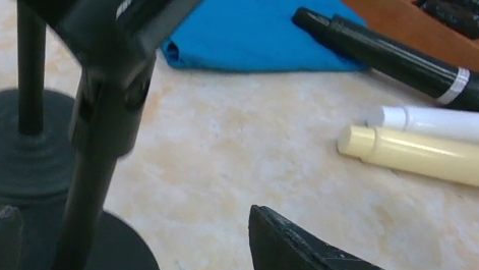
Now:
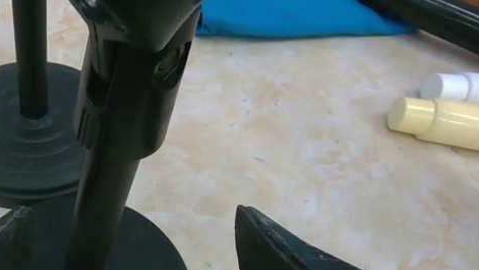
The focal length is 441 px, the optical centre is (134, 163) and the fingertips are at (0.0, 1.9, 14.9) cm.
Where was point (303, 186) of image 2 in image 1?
[261, 200]
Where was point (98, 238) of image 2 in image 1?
[82, 235]
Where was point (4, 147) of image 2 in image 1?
[5, 159]
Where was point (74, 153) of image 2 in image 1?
[65, 165]
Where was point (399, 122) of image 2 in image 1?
[345, 147]
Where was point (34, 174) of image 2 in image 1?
[30, 183]
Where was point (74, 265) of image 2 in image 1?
[63, 253]
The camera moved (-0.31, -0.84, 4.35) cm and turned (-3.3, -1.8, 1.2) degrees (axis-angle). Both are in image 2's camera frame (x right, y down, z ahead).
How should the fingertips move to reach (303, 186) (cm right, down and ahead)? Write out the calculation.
Same point in image 1: (261, 200)
Lens distortion: small
Without the rotation = (261, 200) rotated by (3.3, 1.8, -1.2) degrees = (276, 172)
Disparity in x = 276 - 303 = -27 px
Pixels from centre = 276 - 134 = 142 px
Depth = (focal length * move right - pixels from centre * move ahead) / disparity = (441 * (-0.31) - 142 * 4.35) / (-27) = (-136.71 - 617.7) / (-27) = -754.41 / (-27) = 27.9 cm
Right of the camera = (x - centre x) * depth / focal length = (303 - 134) * 27.9 / 441 = 10.7 cm
Down from the camera = (y - centre y) * depth / focal length = (186 - 163) * 27.9 / 441 = 1.5 cm
From the fingertips = (right, down, depth) - fingertips = (10.7, 1.5, 27.9) - (0.0, 1.9, 14.9) = (10.7, -0.4, 13.0) cm
Would the fingertips close on that exact spot? no
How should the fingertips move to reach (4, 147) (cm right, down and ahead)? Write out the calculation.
Same point in image 1: (5, 159)
Lens distortion: small
Without the rotation = (5, 159) rotated by (3.3, 1.8, -1.2) degrees = (19, 136)
Disparity in x = 19 - 4 = 15 px
Pixels from centre = 19 - 134 = -115 px
Depth = (focal length * move right - pixels from centre * move ahead) / disparity = (441 * (-0.31) - (-115) * 4.35) / 15 = (-136.71 - (-500.25)) / 15 = 363.54 / 15 = 24.2 cm
Right of the camera = (x - centre x) * depth / focal length = (4 - 134) * 24.2 / 441 = -7.1 cm
Down from the camera = (y - centre y) * depth / focal length = (147 - 163) * 24.2 / 441 = -0.9 cm
From the fingertips = (right, down, depth) - fingertips = (-7.1, -0.9, 24.2) - (0.0, 1.9, 14.9) = (-7.1, -2.8, 9.3) cm
Would the fingertips close on that exact spot? no
